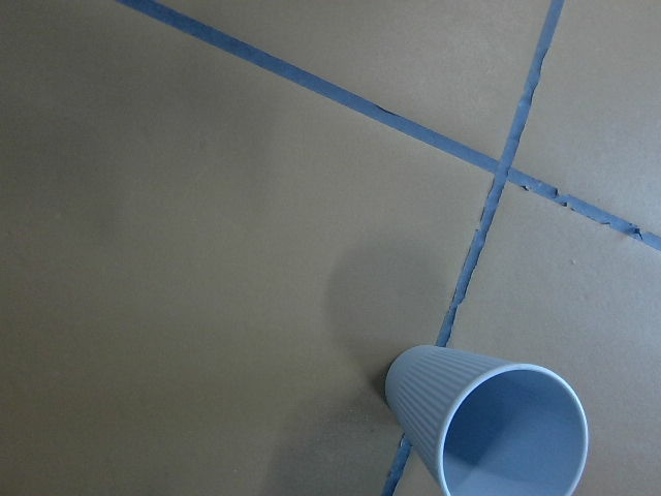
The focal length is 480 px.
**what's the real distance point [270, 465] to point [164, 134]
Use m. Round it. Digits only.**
0.22

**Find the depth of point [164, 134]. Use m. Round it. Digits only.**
0.29

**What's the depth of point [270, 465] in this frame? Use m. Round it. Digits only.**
0.31

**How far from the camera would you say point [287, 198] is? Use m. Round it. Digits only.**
0.31

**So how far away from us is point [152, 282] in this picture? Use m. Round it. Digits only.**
0.29

